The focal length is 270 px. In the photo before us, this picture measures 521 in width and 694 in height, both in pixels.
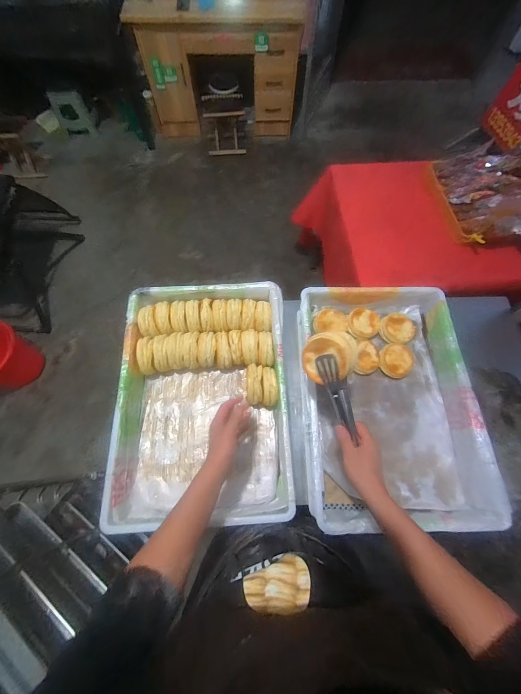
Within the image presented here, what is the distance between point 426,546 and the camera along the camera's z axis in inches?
16.44

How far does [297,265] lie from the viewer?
175.1 cm

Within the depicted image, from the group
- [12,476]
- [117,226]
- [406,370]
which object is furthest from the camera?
[117,226]

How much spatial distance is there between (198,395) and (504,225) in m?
1.258

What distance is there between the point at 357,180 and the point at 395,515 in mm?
1262

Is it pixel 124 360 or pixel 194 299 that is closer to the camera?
pixel 124 360

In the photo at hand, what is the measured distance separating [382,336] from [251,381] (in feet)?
1.443

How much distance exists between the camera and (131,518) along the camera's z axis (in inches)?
24.91

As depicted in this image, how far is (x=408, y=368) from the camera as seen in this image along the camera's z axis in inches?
31.49

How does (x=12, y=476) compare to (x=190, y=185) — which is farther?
(x=190, y=185)

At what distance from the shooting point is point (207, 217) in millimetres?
2131

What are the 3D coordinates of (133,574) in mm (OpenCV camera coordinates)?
(-172, 309, 374)

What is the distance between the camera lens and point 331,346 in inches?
20.40

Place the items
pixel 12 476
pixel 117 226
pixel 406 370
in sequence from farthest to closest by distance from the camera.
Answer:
pixel 117 226, pixel 12 476, pixel 406 370

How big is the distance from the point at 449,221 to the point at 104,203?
221.6 cm

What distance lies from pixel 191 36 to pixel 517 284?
2533 mm

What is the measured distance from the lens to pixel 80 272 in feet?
6.432

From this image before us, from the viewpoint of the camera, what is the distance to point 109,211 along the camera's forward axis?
203.4 cm

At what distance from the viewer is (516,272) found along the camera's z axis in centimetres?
109.4

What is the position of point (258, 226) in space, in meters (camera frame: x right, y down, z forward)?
(-0.016, -0.900, 2.032)

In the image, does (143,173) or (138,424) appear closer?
(138,424)

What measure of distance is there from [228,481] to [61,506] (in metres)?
1.043

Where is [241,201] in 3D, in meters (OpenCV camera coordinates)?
(-0.146, -1.135, 2.111)
